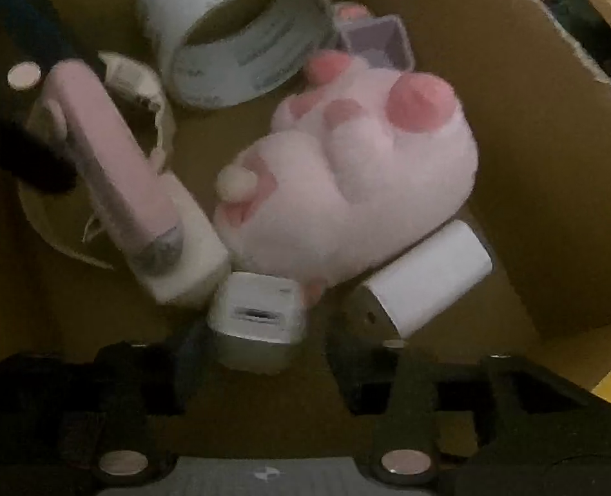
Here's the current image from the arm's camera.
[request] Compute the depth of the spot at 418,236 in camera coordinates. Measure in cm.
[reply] Roughly 17.6 cm
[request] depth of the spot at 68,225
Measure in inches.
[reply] Roughly 7.4 in
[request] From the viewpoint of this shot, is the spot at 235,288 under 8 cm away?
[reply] No
